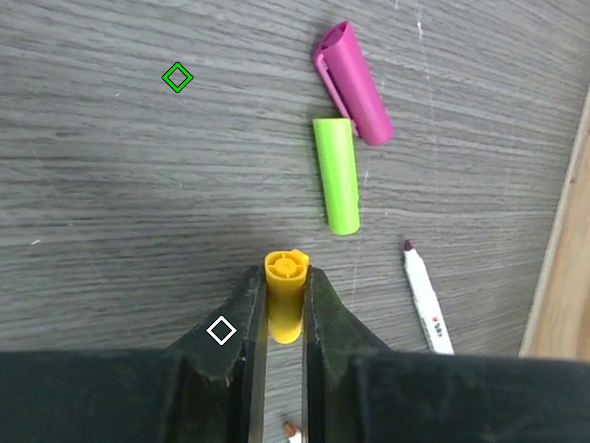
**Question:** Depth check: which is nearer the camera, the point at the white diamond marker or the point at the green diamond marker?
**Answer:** the point at the white diamond marker

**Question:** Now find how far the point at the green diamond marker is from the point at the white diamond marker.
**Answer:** approx 6.9 centimetres

